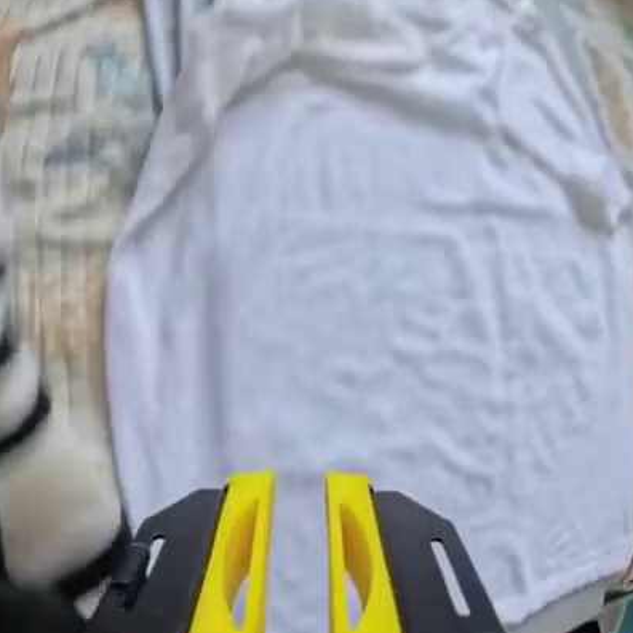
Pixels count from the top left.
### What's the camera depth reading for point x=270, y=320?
268 mm

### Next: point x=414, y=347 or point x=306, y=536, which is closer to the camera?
Point x=306, y=536

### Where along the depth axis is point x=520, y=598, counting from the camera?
323 mm

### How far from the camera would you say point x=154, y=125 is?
285 mm

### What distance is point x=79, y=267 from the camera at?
249 mm

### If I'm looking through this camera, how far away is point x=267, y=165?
286 mm

